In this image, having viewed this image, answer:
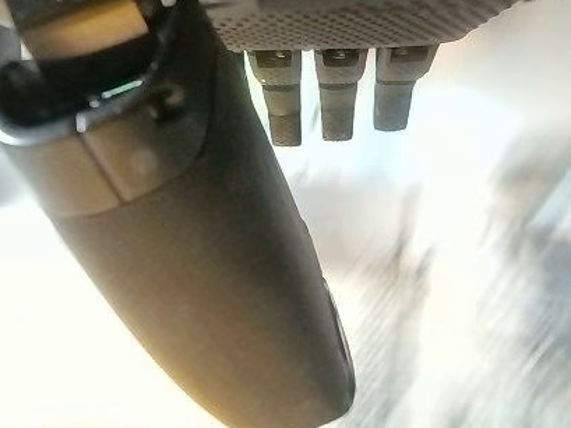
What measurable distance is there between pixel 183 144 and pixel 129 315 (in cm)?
3.6

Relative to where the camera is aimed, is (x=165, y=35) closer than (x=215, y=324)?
Yes

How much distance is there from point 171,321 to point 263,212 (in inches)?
0.96

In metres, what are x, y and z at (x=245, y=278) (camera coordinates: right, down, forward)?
(-0.007, 0.010, 0.068)

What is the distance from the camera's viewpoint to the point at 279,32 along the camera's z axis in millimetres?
79

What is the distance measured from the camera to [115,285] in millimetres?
69

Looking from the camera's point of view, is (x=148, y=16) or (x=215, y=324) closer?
(x=148, y=16)

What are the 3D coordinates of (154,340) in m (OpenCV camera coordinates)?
(-0.024, 0.023, 0.077)

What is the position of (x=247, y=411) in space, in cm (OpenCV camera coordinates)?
(-0.8, 4.1, 8.9)

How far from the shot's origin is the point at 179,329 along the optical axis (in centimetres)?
7.2

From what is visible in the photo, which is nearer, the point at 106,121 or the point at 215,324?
the point at 106,121

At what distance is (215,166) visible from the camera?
0.058 m

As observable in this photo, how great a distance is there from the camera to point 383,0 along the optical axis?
0.065 m

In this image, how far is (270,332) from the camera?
0.250 ft

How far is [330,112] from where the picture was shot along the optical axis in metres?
0.162

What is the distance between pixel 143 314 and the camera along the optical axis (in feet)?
0.234

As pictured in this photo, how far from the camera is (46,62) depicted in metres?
0.053

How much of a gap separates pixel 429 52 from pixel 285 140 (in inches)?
2.51

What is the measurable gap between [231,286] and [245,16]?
0.044 meters

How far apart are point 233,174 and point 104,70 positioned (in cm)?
2.1
